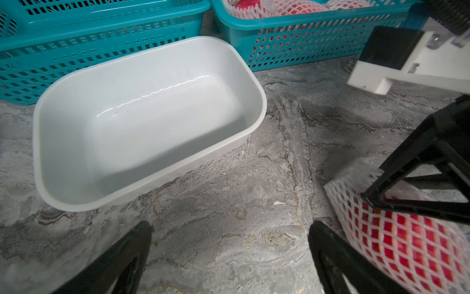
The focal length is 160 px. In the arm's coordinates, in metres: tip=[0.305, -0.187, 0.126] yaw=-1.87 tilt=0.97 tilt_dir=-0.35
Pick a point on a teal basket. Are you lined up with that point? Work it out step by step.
Teal basket: pixel (59, 36)
Going straight down, the gripper lands at: (224, 233)
Offset right in the image ≈ -0.177 m
Offset up in the image ≈ 0.166 m
Image right, in the arm's axes = (cos(yaw), sin(yaw)) = (cos(-1.87), sin(-1.87)) = (-0.295, -0.956)
Image up, in the arm's axes = (-sin(yaw), cos(yaw)) = (0.956, -0.295)
Move = offset right · image right + offset up · image up = -0.177 · (-0.295, -0.956) + 0.166 · (0.956, -0.295) = (0.211, 0.120) m
Target = tip + move = (0.305, -0.187) + (0.211, 0.120) = (0.516, -0.067) m
Distance to move = √(0.211² + 0.120²) = 0.243 m
Lined up (within 0.02 m)? 0.243 ≥ 0.02, so no
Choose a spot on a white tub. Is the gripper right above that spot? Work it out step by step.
White tub: pixel (136, 118)
Going straight down, the gripper lands at: (224, 233)
Offset right in the image ≈ -0.136 m
Offset up in the image ≈ 0.141 m
Image right, in the arm's axes = (cos(yaw), sin(yaw)) = (cos(-1.87), sin(-1.87)) = (-0.295, -0.956)
Image up, in the arm's axes = (-sin(yaw), cos(yaw)) = (0.956, -0.295)
Move = offset right · image right + offset up · image up = -0.136 · (-0.295, -0.956) + 0.141 · (0.956, -0.295) = (0.175, 0.088) m
Target = tip + move = (0.305, -0.187) + (0.175, 0.088) = (0.480, -0.099) m
Distance to move = √(0.175² + 0.088²) = 0.196 m
Lined up (within 0.02 m)? 0.196 ≥ 0.02, so no
